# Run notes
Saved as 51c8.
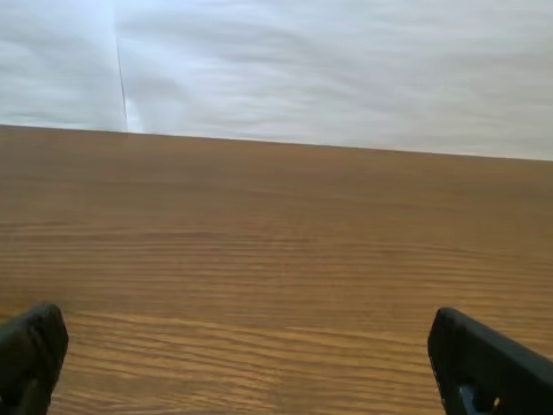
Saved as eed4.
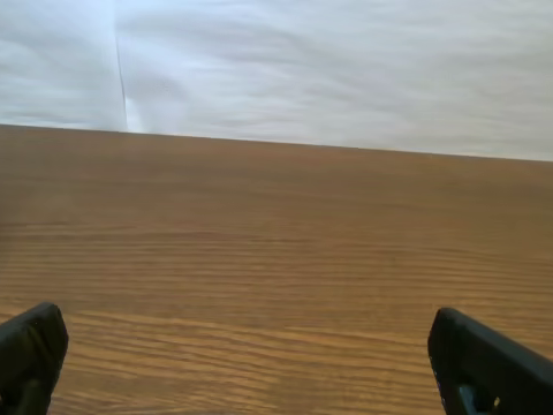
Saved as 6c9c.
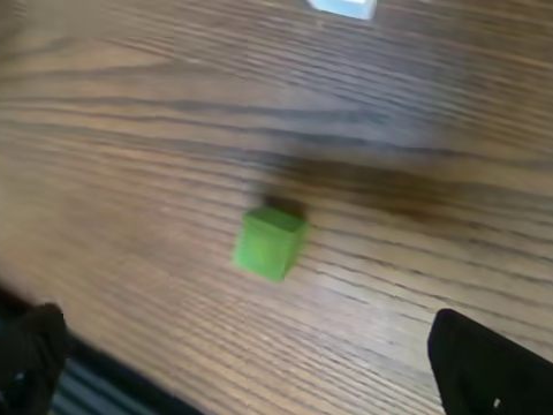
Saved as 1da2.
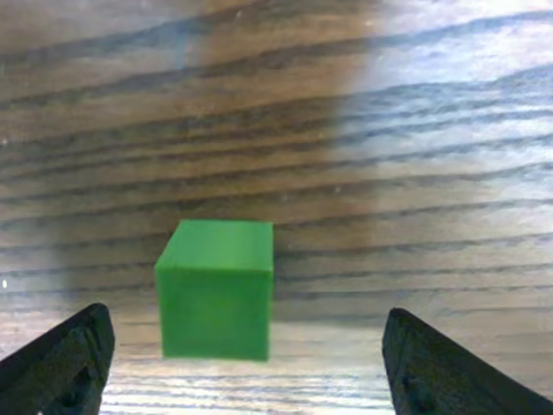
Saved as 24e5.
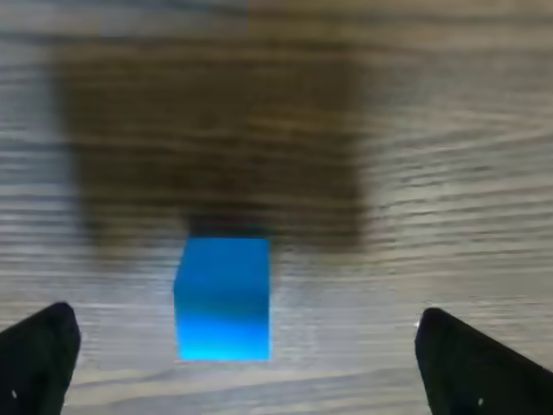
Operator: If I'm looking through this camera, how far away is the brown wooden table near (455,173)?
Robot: 115 mm
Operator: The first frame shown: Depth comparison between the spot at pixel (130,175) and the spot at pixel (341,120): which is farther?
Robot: the spot at pixel (341,120)
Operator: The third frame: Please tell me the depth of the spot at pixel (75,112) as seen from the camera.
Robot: 230 mm
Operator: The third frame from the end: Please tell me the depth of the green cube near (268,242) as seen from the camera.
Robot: 174 mm
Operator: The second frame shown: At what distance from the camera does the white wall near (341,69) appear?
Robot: 569 mm
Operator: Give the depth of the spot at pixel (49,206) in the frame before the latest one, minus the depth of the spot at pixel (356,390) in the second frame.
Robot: -169 mm
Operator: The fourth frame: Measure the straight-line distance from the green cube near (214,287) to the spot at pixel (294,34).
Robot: 62 mm
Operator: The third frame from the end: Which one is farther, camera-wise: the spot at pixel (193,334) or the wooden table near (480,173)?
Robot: the spot at pixel (193,334)
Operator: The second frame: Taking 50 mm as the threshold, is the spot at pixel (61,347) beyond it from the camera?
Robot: yes
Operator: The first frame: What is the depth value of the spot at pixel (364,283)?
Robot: 367 mm
